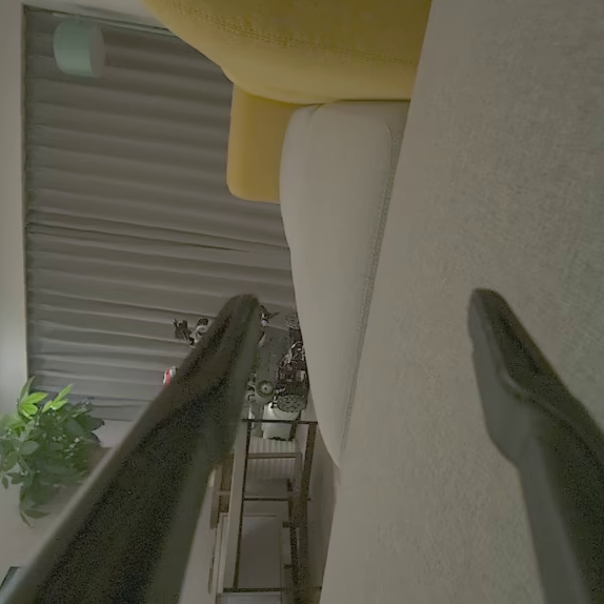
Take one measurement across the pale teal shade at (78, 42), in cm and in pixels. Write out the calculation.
Actual size: about 31.0 cm
Opposite edges: (78, 19), (78, 76)
Apparent size = 76 - 19 = 57 px
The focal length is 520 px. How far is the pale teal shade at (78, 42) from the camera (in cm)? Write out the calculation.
Distance from the camera = focal length * actual size / apparent size = 520 * 31.0 / 57 = 282.8 cm
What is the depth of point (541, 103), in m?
0.213
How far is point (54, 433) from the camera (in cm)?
330.1
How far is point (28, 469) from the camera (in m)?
3.148
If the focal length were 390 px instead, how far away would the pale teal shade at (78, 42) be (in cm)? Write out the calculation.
Distance from the camera = focal length * actual size / apparent size = 390 * 31.0 / 57 = 212.1 cm
